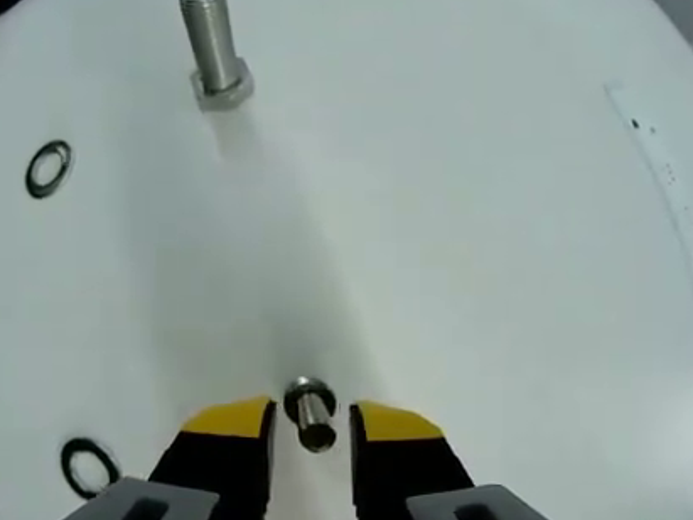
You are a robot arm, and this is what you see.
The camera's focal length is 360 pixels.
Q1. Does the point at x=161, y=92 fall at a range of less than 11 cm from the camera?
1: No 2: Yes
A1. 1

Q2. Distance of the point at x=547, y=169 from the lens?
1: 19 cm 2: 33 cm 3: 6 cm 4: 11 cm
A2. 1

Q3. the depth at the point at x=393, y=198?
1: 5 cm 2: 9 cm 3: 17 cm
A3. 3

